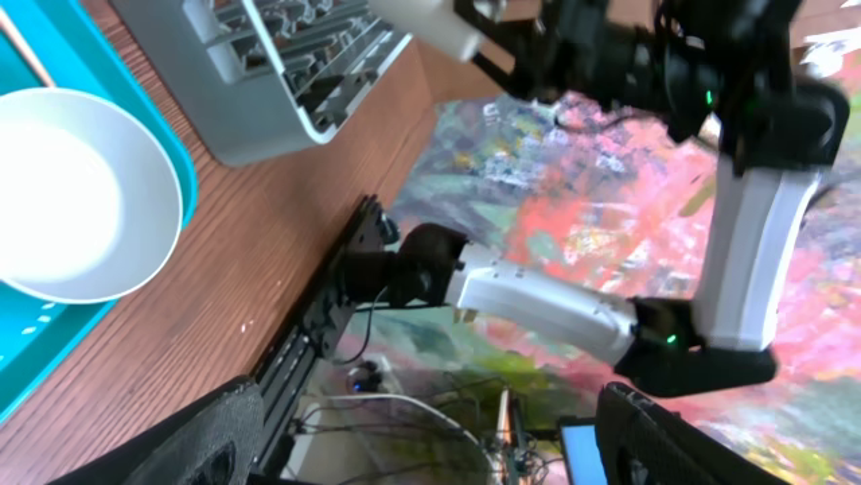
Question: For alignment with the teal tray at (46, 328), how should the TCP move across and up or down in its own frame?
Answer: left 0.233 m, then down 0.089 m

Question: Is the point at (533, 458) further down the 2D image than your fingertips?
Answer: yes

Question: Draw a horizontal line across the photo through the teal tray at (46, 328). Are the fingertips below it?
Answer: yes

